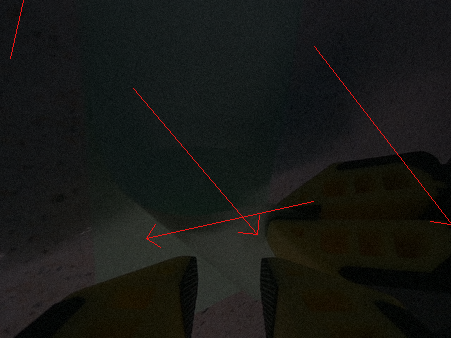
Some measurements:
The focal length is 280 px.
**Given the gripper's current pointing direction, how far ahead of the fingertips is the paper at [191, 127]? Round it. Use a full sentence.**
In the gripper's forward direction, the gap from the tips to the paper at [191, 127] measures 4cm.

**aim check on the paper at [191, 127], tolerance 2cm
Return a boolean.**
False

